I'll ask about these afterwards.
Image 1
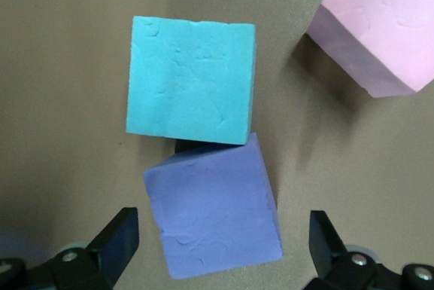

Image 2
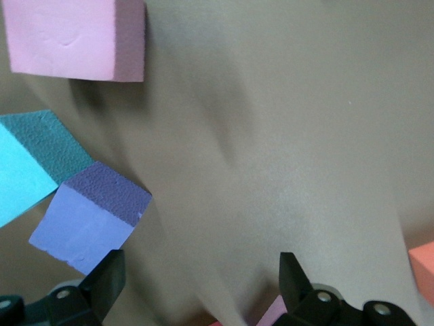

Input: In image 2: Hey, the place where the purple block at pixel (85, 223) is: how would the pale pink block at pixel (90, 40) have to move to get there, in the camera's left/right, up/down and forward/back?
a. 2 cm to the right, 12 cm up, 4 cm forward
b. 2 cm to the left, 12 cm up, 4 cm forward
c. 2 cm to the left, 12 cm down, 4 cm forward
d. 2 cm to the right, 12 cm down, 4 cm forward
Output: c. 2 cm to the left, 12 cm down, 4 cm forward
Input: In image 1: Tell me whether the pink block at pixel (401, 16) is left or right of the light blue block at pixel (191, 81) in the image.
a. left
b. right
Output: b. right
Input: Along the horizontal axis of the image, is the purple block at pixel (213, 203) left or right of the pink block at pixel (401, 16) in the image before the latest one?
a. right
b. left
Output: b. left
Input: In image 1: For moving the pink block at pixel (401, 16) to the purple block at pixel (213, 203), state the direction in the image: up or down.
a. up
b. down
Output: b. down
